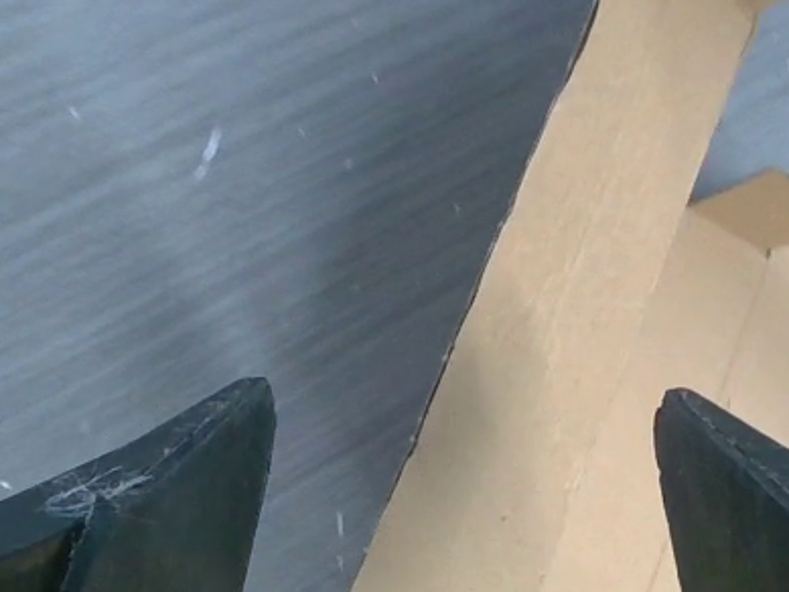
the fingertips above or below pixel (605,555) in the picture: Above
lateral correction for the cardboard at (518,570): Right 1.5 cm
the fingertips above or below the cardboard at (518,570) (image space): Above
